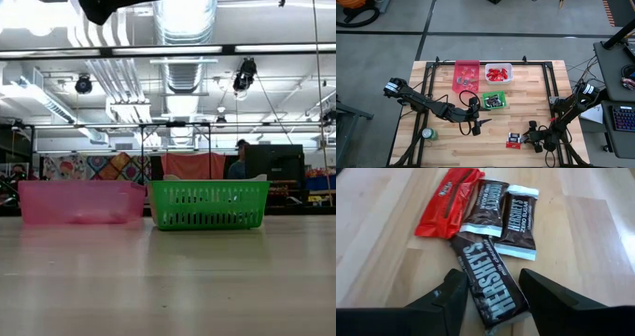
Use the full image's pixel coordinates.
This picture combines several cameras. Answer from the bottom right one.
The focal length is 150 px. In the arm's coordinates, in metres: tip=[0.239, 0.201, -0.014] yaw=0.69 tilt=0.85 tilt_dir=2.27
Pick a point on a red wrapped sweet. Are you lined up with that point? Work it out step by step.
Red wrapped sweet: at (448, 202)
Where the gripper would land if lowered vertically: (499, 276)
Offset right in the image ≈ -0.040 m
Offset up in the image ≈ 0.058 m
Image right, in the arm's axes = (cos(yaw), sin(yaw)) = (cos(0.69), sin(0.69)) = (0.771, 0.637)
Image up, in the arm's axes = (-sin(yaw), cos(yaw)) = (-0.637, 0.771)
Move = offset right × image right + offset up × image up = -0.040 × (0.771, 0.637) + 0.058 × (-0.637, 0.771) = (-0.068, 0.019) m
New position = tip + move = (0.239, 0.201) + (-0.068, 0.019) = (0.171, 0.220) m
Distance to move = √((-0.068)² + 0.019²) = 0.071 m
Lined up (within 0.02 m)? 0.071 ≥ 0.02, so no
